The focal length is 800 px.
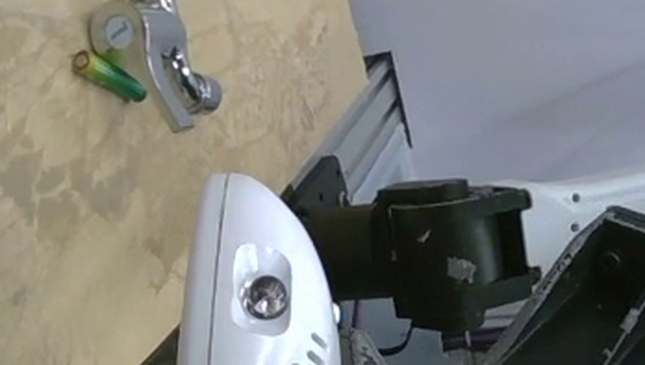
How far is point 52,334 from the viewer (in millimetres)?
321

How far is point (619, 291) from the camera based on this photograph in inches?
8.47

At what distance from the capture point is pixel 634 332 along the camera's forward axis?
0.650 feet

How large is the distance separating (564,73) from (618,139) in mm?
83

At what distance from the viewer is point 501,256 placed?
1.529 feet

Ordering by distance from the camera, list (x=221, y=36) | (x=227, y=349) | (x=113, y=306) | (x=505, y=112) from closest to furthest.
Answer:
1. (x=227, y=349)
2. (x=113, y=306)
3. (x=221, y=36)
4. (x=505, y=112)

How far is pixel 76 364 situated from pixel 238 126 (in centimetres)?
19.7

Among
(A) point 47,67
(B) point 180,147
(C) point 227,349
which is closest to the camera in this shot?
(C) point 227,349

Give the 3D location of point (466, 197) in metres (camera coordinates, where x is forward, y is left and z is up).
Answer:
(0.462, -0.083, -0.009)

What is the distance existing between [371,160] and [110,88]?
357 millimetres

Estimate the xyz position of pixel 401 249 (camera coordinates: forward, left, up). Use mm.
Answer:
(463, -46, -39)

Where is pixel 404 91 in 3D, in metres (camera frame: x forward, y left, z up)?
(0.785, -0.081, 0.088)

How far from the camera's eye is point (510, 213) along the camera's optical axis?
47.1 centimetres

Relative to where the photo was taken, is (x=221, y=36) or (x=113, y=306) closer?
(x=113, y=306)

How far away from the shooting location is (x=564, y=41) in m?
0.72

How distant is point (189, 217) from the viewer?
0.42 metres

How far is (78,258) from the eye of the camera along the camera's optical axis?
0.34m

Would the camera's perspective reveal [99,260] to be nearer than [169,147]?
Yes

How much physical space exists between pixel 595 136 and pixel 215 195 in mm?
695

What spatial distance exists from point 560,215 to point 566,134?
0.30 meters

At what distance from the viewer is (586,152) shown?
761 millimetres

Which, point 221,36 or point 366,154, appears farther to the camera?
point 366,154

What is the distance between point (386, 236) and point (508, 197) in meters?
0.08
